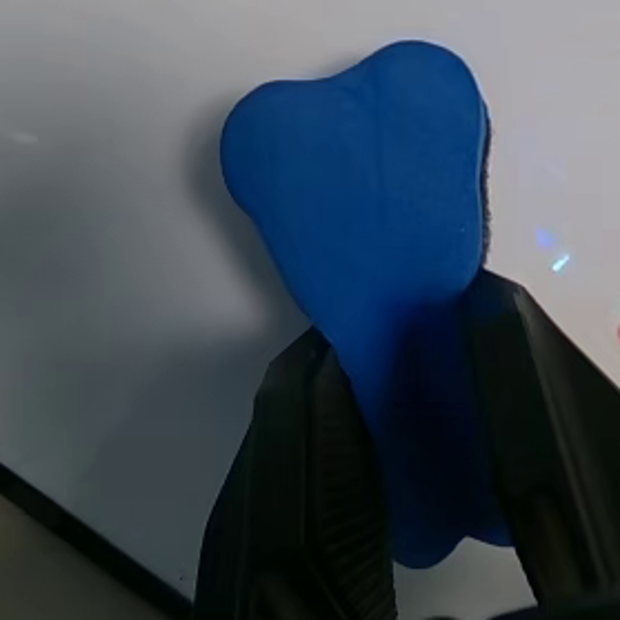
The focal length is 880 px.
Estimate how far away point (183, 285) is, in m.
0.17
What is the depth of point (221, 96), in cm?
16.3
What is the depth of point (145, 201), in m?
0.17
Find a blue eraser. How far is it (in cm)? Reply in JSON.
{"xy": [352, 170], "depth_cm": 12.6}
